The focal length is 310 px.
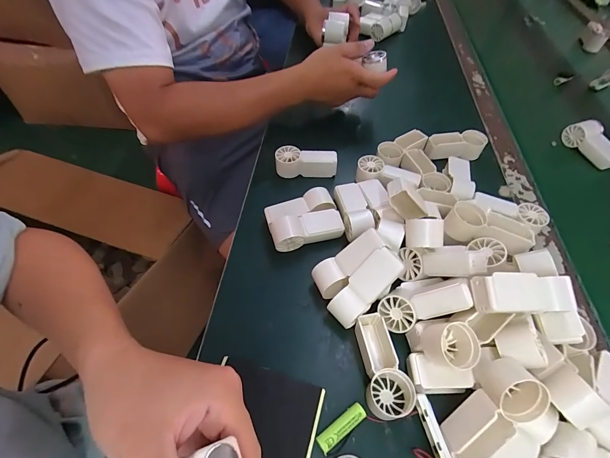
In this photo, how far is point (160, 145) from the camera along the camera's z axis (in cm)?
70.3

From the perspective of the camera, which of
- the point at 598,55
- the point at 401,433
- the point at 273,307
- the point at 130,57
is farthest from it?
the point at 598,55

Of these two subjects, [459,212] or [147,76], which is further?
[147,76]

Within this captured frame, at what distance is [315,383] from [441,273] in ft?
0.57

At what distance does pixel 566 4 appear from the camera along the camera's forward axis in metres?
1.15

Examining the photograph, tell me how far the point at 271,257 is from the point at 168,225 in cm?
54.9

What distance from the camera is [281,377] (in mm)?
316

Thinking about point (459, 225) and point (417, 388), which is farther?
point (459, 225)

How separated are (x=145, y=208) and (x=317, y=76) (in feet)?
1.95

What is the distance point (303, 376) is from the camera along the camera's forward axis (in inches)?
12.49

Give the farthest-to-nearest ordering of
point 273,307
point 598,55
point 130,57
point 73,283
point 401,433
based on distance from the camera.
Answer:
point 598,55 → point 130,57 → point 273,307 → point 401,433 → point 73,283

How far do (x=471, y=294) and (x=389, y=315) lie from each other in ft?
0.27

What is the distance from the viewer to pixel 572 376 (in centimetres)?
27.0

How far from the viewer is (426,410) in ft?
0.93

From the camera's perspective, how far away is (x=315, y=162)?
0.47m

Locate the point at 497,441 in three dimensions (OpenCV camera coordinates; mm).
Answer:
(160, 176, 260)

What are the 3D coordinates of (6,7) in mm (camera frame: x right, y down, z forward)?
(-875, -648, 919)

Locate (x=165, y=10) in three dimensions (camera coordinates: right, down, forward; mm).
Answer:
(-225, -353, 507)

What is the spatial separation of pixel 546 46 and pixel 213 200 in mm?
1083

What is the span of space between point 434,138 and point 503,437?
1.351 ft

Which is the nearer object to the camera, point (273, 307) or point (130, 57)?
point (273, 307)

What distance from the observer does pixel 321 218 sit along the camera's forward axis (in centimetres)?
41.5

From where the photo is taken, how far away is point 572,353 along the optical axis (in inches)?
12.67
